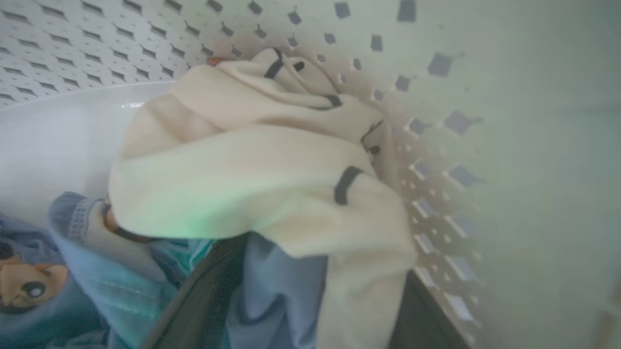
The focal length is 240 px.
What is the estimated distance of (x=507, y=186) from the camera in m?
0.125

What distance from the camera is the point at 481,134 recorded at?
117 mm

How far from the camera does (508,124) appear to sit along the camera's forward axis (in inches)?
4.57

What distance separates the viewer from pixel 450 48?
106 millimetres

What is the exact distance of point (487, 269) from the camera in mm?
139

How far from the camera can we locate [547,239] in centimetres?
12.9

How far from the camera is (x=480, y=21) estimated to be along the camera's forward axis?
0.103 m

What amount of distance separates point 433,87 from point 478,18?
3.5 cm

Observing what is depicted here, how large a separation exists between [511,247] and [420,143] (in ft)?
0.286

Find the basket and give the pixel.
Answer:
(145,28)

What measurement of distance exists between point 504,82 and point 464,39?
30 millimetres

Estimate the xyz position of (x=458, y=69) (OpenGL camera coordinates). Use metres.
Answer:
(0.070, 0.047, -0.109)

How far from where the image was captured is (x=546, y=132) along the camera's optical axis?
0.115 m

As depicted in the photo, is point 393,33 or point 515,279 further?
point 515,279

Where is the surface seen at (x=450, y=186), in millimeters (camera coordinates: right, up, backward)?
(74, -9, -123)

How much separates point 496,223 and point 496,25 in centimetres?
10.1
